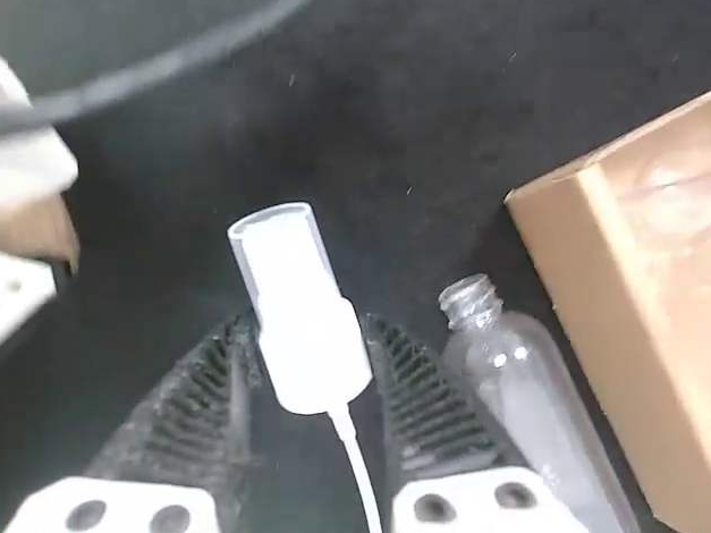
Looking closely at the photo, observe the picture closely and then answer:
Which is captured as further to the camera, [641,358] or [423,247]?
[423,247]

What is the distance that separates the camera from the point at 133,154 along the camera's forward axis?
0.187 meters

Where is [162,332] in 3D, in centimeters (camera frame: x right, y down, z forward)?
(-7.0, 2.4, 18.7)

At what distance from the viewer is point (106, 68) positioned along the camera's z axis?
18.6 cm

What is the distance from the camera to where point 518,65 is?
0.217 m

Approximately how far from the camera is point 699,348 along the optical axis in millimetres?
227

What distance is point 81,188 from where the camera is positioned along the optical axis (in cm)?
18.3

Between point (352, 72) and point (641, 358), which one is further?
point (352, 72)

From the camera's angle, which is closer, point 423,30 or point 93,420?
point 93,420

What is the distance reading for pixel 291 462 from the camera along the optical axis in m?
0.194

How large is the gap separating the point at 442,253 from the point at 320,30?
101 millimetres

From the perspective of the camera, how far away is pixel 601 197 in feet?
0.539

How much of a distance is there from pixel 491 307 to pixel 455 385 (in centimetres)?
8.5

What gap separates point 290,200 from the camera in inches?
7.78

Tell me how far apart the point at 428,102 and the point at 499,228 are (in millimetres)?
59

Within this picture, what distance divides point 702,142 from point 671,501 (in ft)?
0.499

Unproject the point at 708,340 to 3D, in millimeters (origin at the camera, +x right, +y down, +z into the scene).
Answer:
(154, 32, 228)

